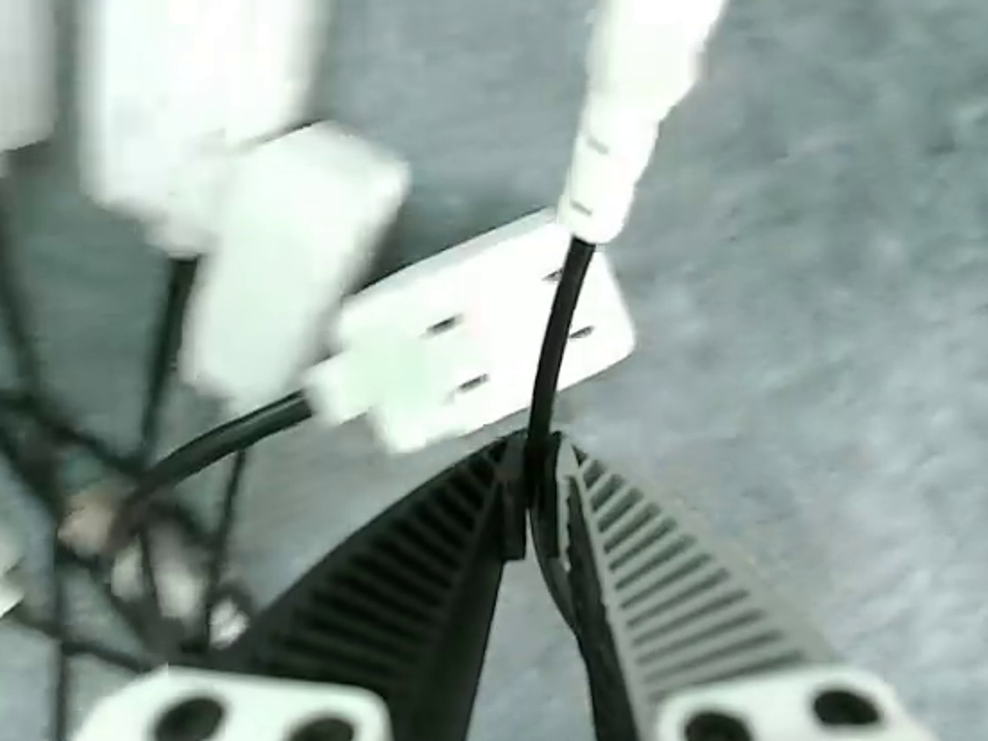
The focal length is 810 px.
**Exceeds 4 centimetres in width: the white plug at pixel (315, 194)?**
no

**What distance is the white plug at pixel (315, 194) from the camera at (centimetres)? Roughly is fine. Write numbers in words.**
thirteen centimetres

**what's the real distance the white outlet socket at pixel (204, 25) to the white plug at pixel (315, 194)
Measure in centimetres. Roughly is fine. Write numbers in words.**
three centimetres

